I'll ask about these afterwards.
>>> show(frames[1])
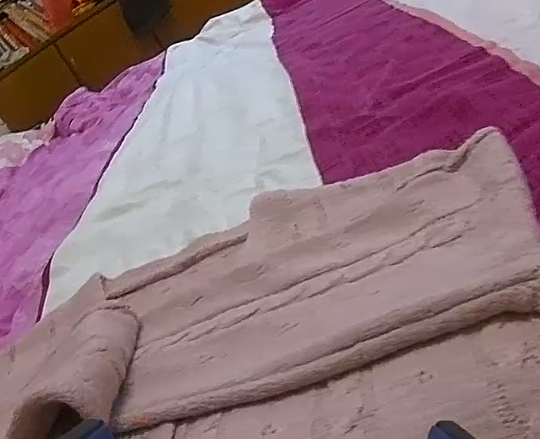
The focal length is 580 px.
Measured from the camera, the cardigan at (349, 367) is 10 inches away.
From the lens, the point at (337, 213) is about 15 inches away.
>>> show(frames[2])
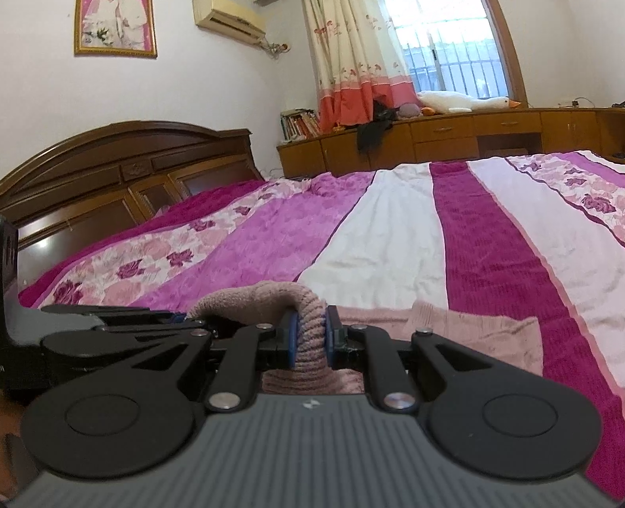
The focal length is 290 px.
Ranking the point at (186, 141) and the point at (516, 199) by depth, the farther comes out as the point at (186, 141).
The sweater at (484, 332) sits 13 inches from the camera.
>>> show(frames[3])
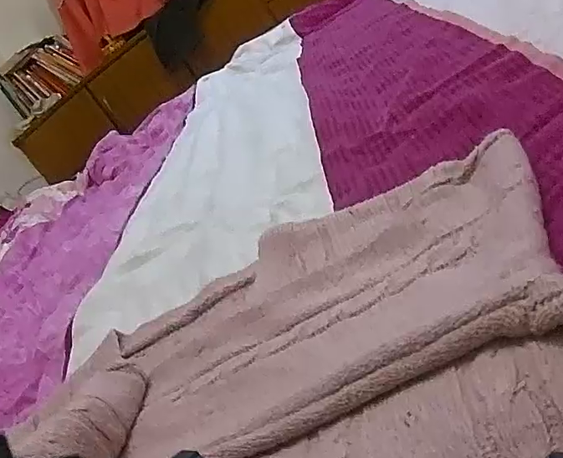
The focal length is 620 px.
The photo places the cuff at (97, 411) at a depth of 13 inches.
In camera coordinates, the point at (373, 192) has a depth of 17 inches.
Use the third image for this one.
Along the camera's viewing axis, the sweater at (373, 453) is 8 inches out.
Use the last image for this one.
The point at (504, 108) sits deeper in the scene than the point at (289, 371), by 4 inches.
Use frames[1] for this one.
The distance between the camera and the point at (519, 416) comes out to 7 inches.
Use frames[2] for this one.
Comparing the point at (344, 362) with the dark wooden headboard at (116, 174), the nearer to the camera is the point at (344, 362).
